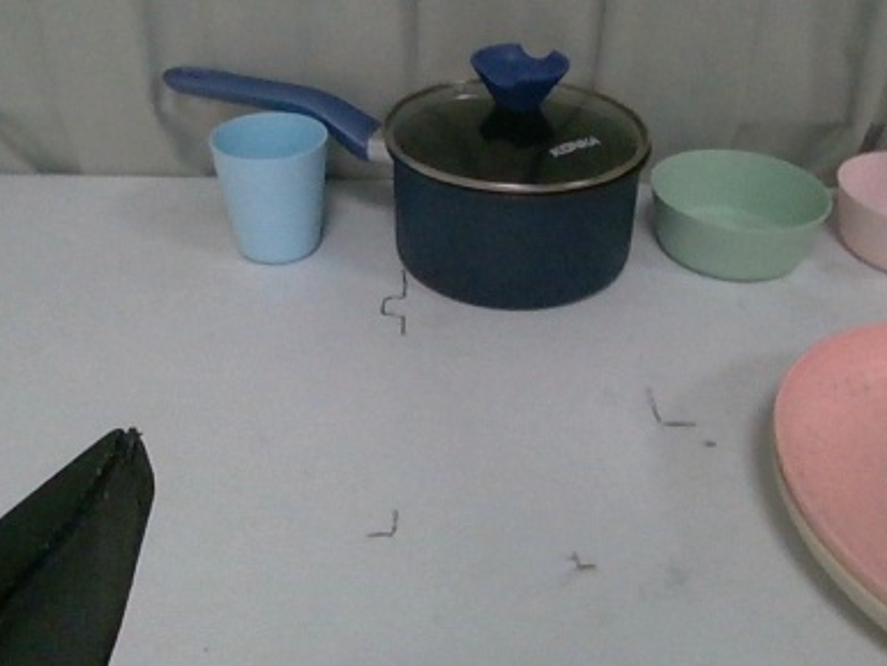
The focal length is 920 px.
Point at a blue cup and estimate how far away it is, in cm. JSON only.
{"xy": [266, 199], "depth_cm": 58.9}
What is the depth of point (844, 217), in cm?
63.9
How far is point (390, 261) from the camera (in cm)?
63.3
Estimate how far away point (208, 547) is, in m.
0.418
